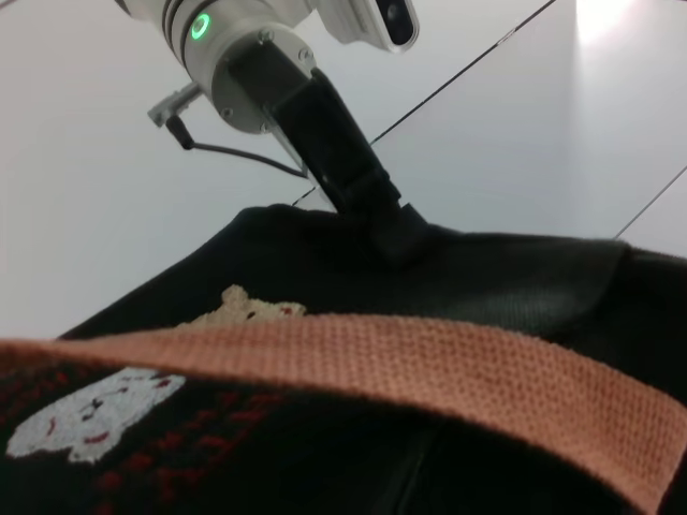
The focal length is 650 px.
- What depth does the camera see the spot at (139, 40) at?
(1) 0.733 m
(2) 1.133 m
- (1) 0.733 m
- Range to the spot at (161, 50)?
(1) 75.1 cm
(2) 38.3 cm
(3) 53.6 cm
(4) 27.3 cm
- (1) 75.1 cm
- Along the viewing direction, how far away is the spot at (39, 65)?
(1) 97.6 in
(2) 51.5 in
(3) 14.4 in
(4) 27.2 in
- (4) 27.2 in
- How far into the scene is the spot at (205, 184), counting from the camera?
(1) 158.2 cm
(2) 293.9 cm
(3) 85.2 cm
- (3) 85.2 cm
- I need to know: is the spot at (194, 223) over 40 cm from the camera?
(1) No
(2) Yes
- (2) Yes
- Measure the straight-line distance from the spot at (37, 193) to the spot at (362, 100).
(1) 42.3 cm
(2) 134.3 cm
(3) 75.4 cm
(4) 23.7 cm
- (1) 42.3 cm
